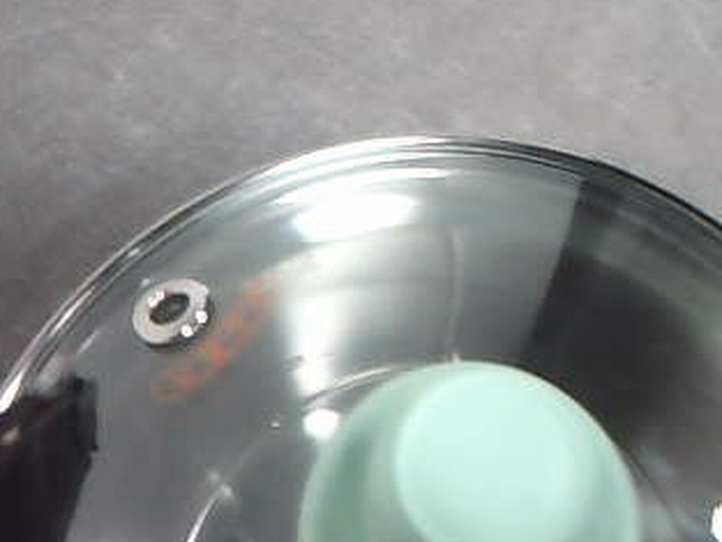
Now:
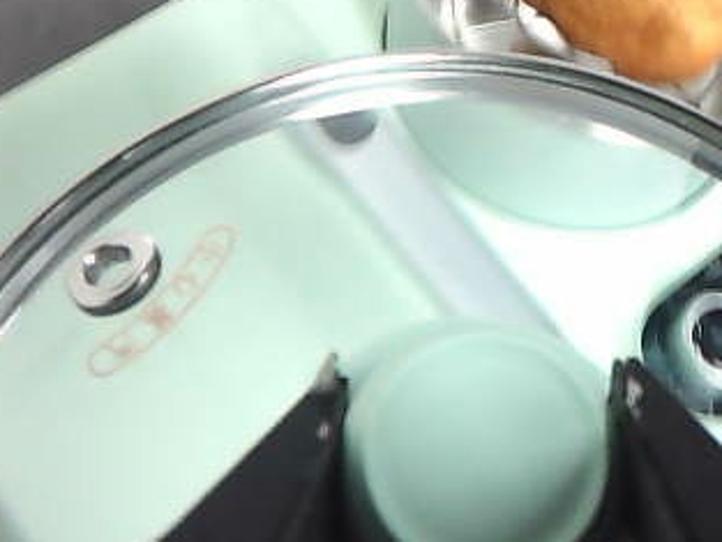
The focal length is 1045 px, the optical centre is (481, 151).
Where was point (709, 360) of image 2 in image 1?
out of view
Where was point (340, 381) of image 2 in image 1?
on the gripper
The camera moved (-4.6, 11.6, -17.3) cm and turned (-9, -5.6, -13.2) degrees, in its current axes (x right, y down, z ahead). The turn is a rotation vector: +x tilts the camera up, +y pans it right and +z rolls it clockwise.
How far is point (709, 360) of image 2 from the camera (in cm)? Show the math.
In image 1: out of view, so can't triangulate
Depth ≈ 36.1 cm
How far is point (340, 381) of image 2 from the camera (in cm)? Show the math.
In image 1: it moves with the camera, so can't triangulate
Depth ≈ 11.6 cm
